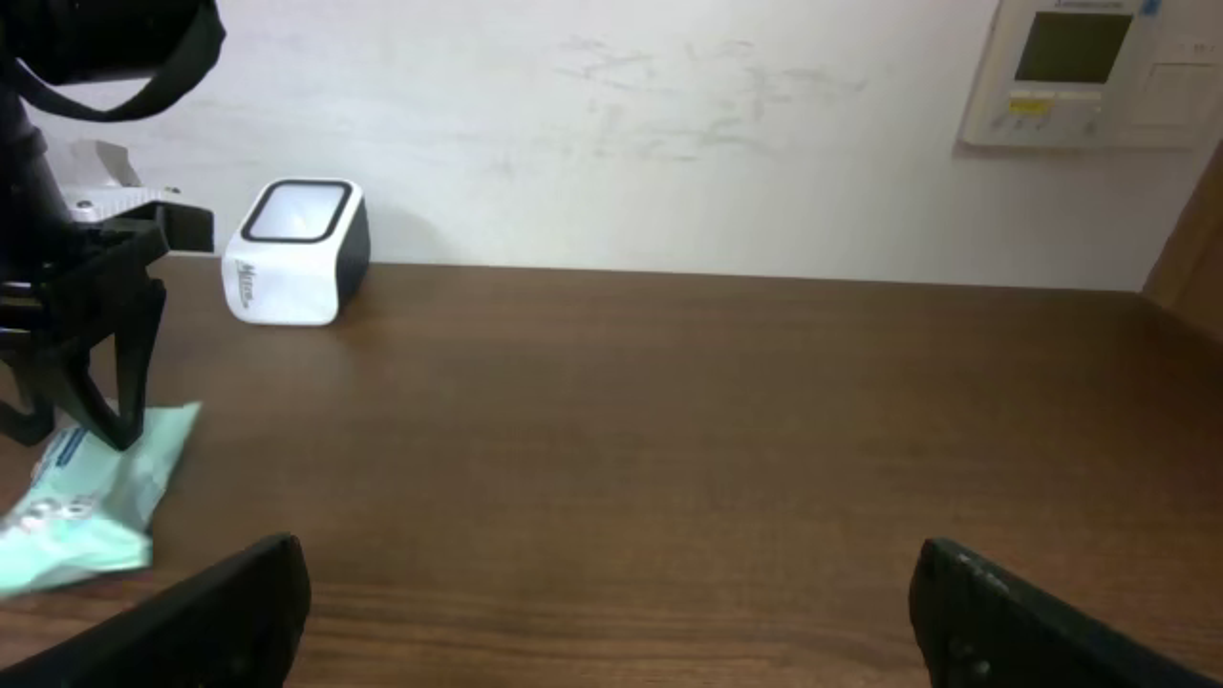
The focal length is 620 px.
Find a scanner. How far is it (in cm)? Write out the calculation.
Position in the image: (297, 249)
Edge pixels: (224, 252), (369, 252)
Apparent span = 369 - 224 = 145 px
Actual span ≈ 11.8 cm
Distance from the camera = focal length · actual span / apparent span = 620 · 11.8 / 145 = 50.5 cm
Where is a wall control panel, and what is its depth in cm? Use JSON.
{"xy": [1078, 69], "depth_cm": 54.4}
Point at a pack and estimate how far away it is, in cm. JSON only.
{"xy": [96, 501], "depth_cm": 27.9}
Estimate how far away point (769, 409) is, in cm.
43.2
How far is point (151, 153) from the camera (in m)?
0.579
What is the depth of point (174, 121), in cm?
56.5
